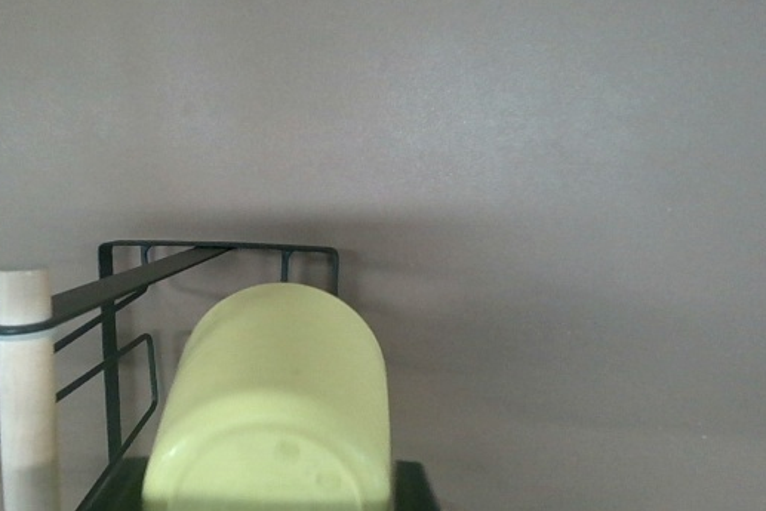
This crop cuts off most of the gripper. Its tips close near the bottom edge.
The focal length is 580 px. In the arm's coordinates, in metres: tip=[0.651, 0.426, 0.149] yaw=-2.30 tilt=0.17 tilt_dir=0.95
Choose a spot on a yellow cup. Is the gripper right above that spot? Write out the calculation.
Yellow cup: at (267, 453)
Going straight down, the gripper lands at: (275, 486)
Offset right in the image ≈ 0.005 m
Offset up in the image ≈ 0.022 m
Image right, in the arm's axes = (cos(yaw), sin(yaw)) = (cos(-2.30), sin(-2.30)) = (-0.666, -0.746)
Image up, in the arm's axes = (-sin(yaw), cos(yaw)) = (0.746, -0.666)
Move = offset right × image right + offset up × image up = 0.005 × (-0.666, -0.746) + 0.022 × (0.746, -0.666) = (0.013, -0.018) m
Goal = tip + move = (0.651, 0.426) + (0.013, -0.018) = (0.664, 0.408) m
Distance to move = √(0.013² + (-0.018)²) = 0.022 m
Lined up (within 0.02 m)? 0.022 ≥ 0.02, so no
